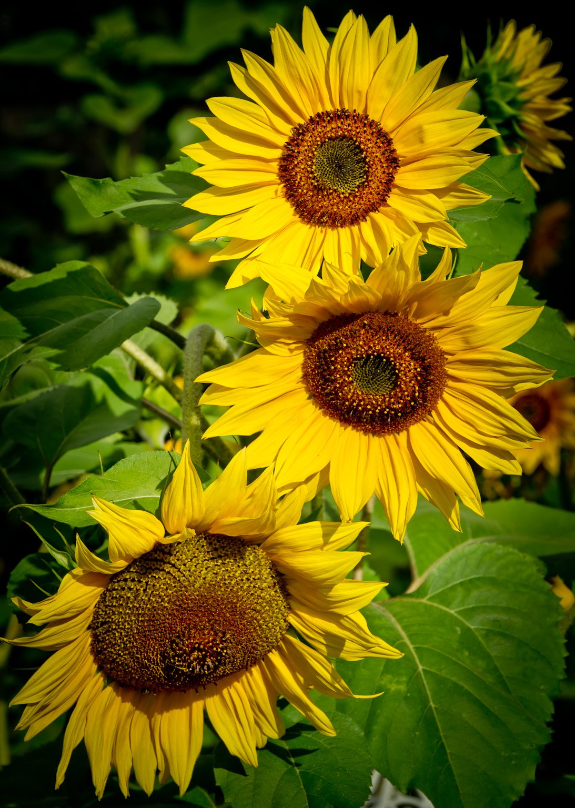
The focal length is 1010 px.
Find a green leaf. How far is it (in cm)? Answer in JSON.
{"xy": [113, 487], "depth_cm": 47.7}
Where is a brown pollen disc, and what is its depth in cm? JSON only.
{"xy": [190, 614], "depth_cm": 48.6}
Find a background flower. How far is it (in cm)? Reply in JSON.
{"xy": [336, 151], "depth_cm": 54.9}
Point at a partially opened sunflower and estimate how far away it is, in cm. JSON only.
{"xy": [196, 628], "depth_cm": 48.6}
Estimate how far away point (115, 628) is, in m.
0.489
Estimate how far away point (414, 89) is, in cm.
50.3
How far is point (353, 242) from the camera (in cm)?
53.2
